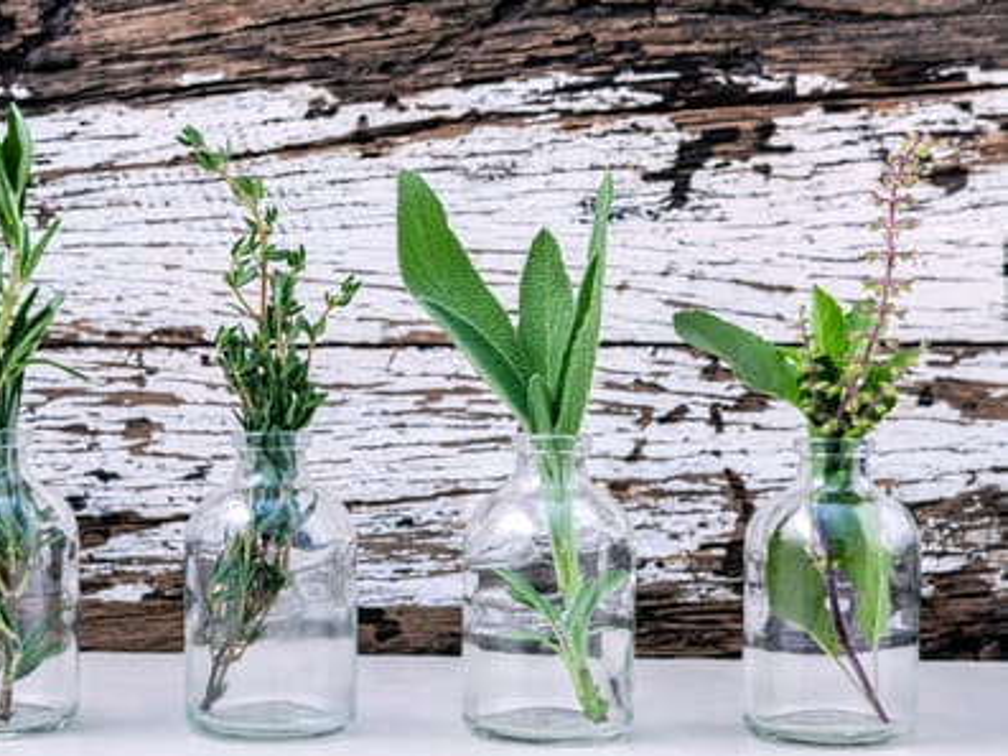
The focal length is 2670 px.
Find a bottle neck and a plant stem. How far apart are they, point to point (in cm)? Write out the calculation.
Bottle neck: at (551, 456), depth ≈ 77.0 cm
Plant stem: at (568, 574), depth ≈ 76.5 cm
Difference in the image plane ≈ 3.4 cm
Depth difference = 77.0 − 76.5 = 0.5 cm
Distance = √(difference in the image plane² + depth difference²) = √(3.4² + 0.5²) = 3.4 cm
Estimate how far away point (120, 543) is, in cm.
92.9
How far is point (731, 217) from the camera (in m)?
0.908
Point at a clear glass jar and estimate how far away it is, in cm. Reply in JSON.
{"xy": [548, 604], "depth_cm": 76.5}
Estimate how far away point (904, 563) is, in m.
0.769
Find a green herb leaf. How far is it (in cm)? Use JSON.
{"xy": [456, 294], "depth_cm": 77.4}
